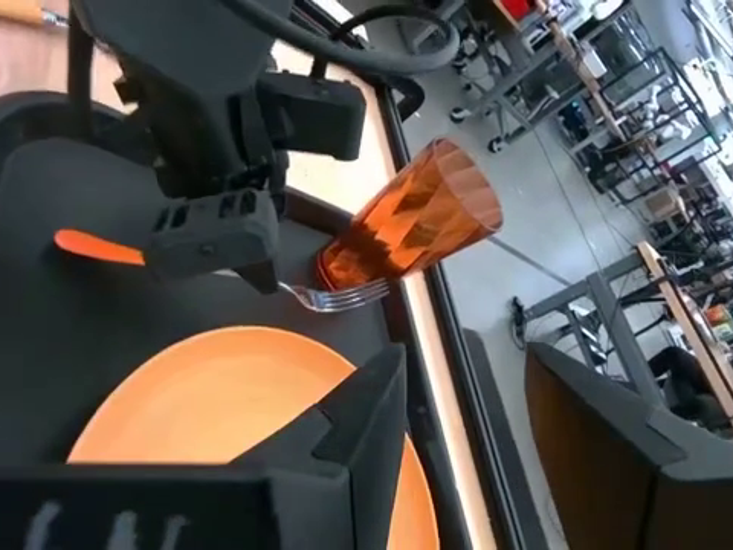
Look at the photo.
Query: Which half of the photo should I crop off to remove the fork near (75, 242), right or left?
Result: Left
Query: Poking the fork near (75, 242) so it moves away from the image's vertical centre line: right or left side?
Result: Right
